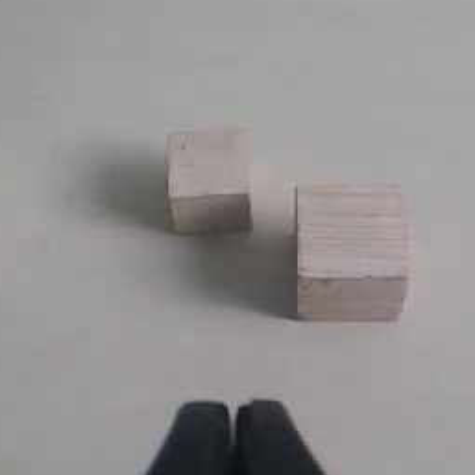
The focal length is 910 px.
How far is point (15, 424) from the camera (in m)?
0.432
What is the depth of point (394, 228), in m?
0.411
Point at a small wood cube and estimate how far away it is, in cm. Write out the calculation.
Pixel: (209, 159)
Opposite edges: (206, 132), (212, 231)
Span in the image = sqrt((212 - 206)**2 + (231 - 132)**2) = 99 px
Real span ~ 5.1 cm
Distance from the camera = focal length * real span / span in the image = 910 * 5.1 / 99 = 46.9 cm
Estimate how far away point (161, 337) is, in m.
0.448
